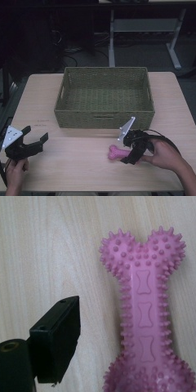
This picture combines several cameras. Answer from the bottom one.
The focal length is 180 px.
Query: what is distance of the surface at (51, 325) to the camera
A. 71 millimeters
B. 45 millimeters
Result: A
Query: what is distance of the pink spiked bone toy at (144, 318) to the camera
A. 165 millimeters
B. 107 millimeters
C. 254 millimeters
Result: B
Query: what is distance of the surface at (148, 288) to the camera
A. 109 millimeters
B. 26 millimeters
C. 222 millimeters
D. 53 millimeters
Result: A
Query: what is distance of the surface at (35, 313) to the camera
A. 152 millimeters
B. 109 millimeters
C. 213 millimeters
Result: A
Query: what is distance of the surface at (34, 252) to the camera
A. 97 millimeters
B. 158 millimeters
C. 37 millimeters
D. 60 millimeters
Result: B
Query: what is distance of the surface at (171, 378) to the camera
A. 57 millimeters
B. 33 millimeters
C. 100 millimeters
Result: C
